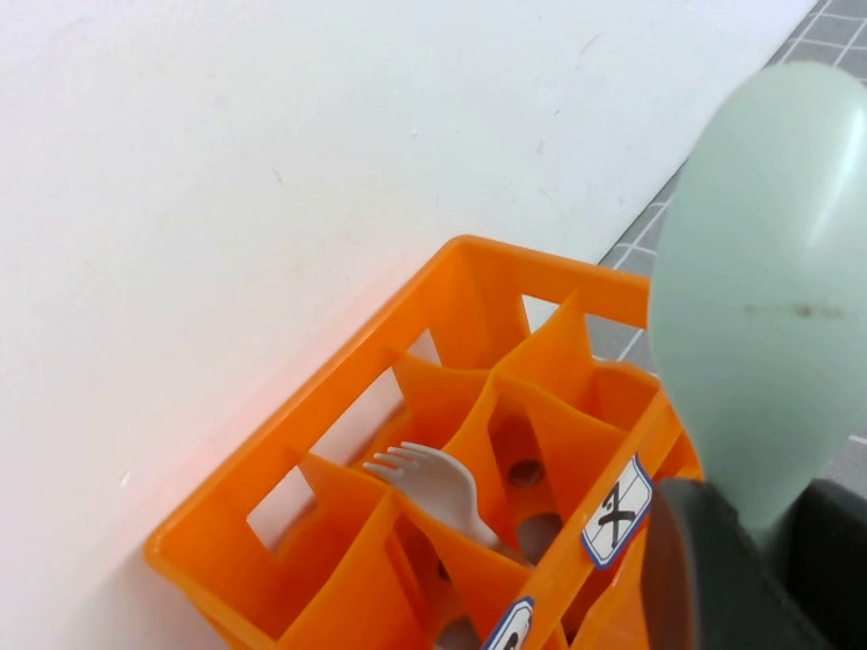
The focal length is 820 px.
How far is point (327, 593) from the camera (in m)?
0.28
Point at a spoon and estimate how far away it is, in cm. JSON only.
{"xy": [756, 331], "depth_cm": 10.4}
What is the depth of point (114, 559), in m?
0.32
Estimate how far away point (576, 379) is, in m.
0.38
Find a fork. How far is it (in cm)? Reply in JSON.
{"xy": [428, 477], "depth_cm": 30.4}
